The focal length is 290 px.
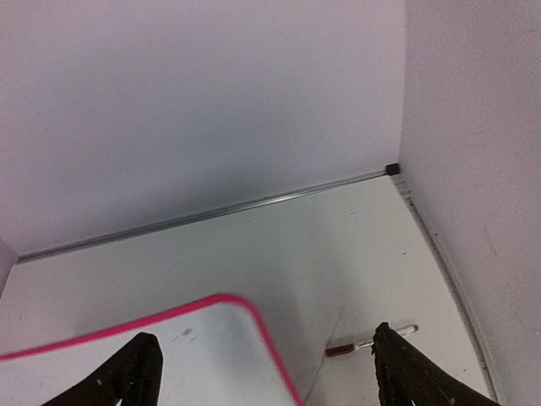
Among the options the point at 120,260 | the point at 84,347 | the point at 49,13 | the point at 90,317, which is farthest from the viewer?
the point at 120,260

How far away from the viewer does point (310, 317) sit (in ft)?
1.390

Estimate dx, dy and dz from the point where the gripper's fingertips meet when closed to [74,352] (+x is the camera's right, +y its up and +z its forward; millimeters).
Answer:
(-159, -71, 90)

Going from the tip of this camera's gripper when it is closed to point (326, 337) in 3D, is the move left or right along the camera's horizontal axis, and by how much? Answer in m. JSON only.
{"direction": "right", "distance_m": 0.090}

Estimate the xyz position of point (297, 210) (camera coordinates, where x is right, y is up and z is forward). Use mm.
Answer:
(64, -12, 576)

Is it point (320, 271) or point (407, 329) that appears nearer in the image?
point (407, 329)

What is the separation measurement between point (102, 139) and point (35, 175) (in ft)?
0.744

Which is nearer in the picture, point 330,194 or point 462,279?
point 462,279

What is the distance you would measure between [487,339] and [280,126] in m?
0.499

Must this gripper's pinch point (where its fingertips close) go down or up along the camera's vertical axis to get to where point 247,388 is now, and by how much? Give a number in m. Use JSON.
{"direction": "down", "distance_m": 0.096}

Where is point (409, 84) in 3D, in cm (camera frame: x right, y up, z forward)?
(26.0, 21.6, 45.0)

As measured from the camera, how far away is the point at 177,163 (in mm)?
553

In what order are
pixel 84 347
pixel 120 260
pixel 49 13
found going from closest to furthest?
pixel 84 347, pixel 49 13, pixel 120 260

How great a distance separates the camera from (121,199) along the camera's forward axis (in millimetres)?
606

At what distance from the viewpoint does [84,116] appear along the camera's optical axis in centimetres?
44.9

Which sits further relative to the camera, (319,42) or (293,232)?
(293,232)

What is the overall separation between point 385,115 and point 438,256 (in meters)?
0.281

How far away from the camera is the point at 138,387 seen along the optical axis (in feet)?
0.256

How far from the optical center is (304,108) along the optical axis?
49.4 cm

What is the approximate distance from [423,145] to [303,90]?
0.238m

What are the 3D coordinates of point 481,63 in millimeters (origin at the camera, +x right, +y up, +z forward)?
(257, 168, 251)

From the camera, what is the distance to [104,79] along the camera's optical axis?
406 mm

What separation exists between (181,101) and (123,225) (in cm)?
37.3

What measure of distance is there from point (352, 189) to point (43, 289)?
793 millimetres

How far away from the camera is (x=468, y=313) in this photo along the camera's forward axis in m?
0.351

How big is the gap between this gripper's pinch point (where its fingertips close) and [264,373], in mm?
133

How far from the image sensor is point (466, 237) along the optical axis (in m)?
0.378
